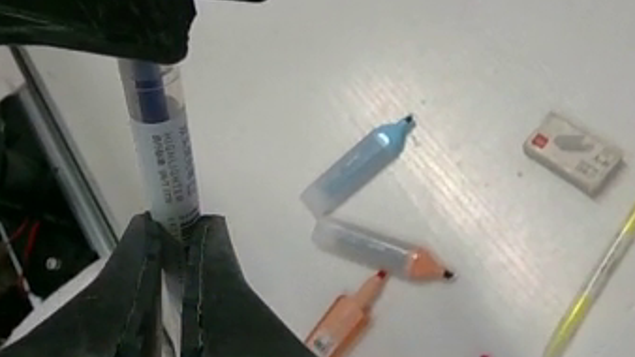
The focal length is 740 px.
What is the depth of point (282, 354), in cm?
7.8
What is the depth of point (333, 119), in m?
0.582
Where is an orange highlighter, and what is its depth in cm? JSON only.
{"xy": [340, 327], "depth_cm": 51.9}
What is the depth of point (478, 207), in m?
0.515
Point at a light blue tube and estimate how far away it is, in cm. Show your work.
Pixel: (378, 149)
Endpoints: (308, 209), (412, 120)
Span in the image = √((412 − 308)² + (209 − 120)²) = 137 px
Actual span ≈ 10.3 cm
Distance from the camera = focal length × actual span / span in the image = 740 × 10.3 / 137 = 55.6 cm
